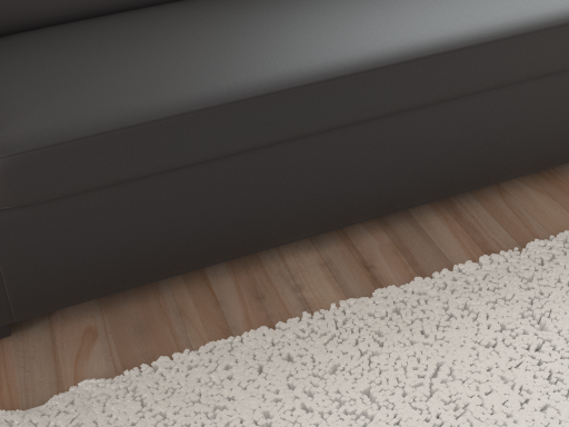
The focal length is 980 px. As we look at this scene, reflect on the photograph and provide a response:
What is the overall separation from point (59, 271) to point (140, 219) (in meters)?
0.19

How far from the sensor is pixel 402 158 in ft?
7.36

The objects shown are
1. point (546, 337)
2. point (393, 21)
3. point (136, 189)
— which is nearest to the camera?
point (546, 337)

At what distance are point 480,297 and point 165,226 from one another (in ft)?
2.24

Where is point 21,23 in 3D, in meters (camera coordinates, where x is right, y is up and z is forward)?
(-0.63, 0.46, 2.38)

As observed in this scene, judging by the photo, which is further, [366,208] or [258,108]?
[366,208]

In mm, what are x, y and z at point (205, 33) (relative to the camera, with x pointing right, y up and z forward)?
(-187, 415, 2267)

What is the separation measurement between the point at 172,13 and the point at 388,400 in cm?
109

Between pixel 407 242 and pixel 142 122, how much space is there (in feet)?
2.32

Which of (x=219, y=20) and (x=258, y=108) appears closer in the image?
(x=258, y=108)

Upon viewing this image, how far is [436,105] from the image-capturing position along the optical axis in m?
2.21

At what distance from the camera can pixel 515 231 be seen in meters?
2.30

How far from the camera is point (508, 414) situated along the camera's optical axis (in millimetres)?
1817

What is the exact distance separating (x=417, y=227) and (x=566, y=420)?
70 centimetres

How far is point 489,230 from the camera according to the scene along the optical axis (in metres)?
2.32

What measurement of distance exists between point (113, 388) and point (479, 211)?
951 mm

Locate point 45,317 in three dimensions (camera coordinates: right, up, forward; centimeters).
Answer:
(-52, -22, 225)

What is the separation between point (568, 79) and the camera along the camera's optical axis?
2.29 metres

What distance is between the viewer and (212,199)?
2.14 m

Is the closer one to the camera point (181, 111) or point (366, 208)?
point (181, 111)

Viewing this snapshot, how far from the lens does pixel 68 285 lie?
7.02 ft

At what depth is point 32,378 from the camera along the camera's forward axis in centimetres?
209

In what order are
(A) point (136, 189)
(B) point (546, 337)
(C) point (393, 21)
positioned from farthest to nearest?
(C) point (393, 21)
(A) point (136, 189)
(B) point (546, 337)
